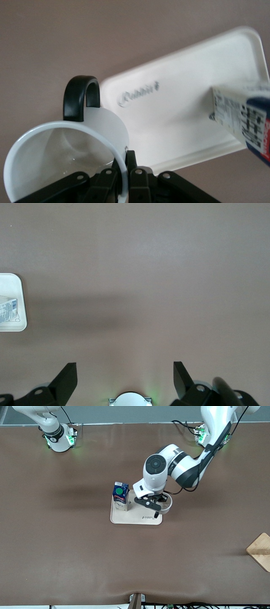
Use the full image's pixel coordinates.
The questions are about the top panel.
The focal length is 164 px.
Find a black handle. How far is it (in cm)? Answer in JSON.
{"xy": [80, 97], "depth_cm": 12.2}
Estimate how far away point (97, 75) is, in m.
0.317
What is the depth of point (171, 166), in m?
0.344
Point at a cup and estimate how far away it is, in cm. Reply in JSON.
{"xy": [55, 157], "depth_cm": 17.0}
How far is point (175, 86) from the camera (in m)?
0.312
